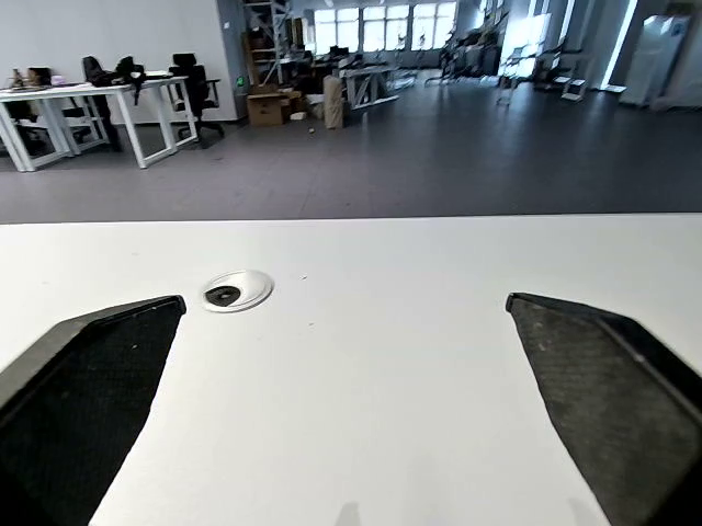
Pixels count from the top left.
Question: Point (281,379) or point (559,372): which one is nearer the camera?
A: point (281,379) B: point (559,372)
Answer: B

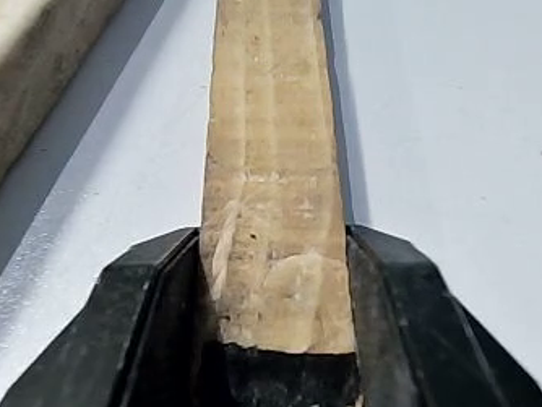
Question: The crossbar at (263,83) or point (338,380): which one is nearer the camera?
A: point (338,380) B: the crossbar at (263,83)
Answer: A

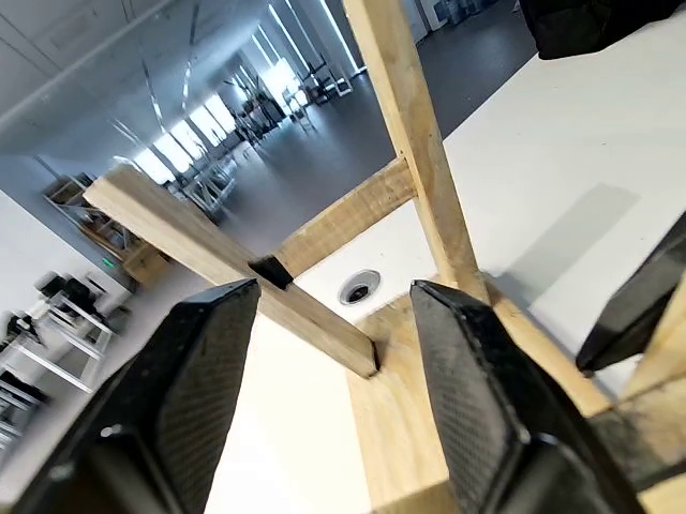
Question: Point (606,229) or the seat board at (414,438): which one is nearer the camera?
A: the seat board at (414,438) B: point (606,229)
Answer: A

